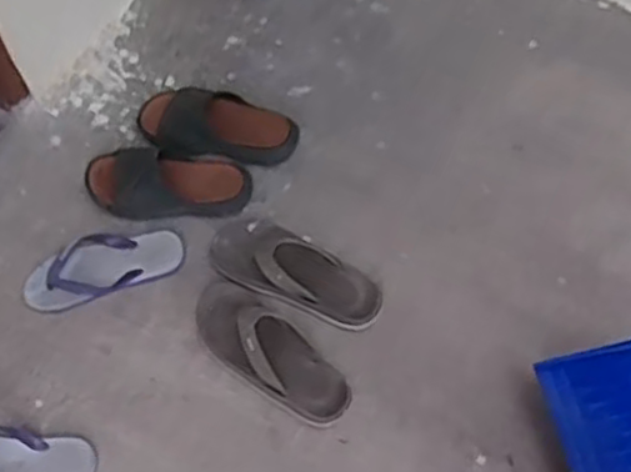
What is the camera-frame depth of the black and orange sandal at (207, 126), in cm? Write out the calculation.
Opposite edges: (137, 116), (299, 135)
Real size across the view ≈ 26.4 cm
Size in pixels = √((299 - 137)² + (135 - 116)²) = 163 px
Focal length ≈ 840 px
Distance = focal length × real size / size in pixels = 840 × 26.4 / 163 = 136.0 cm
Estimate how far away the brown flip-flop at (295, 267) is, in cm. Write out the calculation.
Opposite edges: (215, 233), (380, 312)
Real size across the view ≈ 28.2 cm
Size in pixels = √((380 - 215)² + (312 - 233)²) = 183 px
Distance = focal length × real size / size in pixels = 840 × 28.2 / 183 = 129.4 cm
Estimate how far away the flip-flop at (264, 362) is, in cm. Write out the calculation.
Opposite edges: (198, 301), (346, 410)
Real size across the view ≈ 27.3 cm
Size in pixels = √((346 - 198)² + (410 - 301)²) = 184 px
Distance = focal length × real size / size in pixels = 840 × 27.3 / 184 = 124.6 cm
